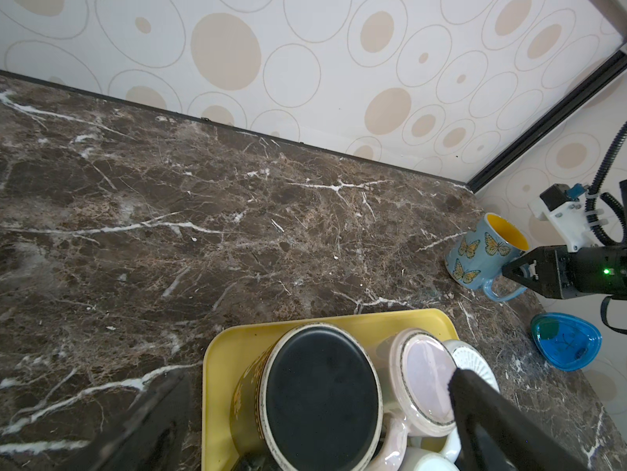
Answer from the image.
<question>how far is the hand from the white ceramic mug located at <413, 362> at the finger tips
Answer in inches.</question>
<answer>7.0</answer>
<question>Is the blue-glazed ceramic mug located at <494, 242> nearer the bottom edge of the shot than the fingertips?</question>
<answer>no</answer>
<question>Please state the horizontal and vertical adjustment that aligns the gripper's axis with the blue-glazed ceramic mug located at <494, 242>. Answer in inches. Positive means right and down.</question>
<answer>[11.3, 4.5]</answer>
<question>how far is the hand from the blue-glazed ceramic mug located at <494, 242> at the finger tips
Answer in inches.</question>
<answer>17.5</answer>
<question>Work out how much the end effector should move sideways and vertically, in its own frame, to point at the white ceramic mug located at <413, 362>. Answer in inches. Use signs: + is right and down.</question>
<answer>[3.3, 4.6]</answer>
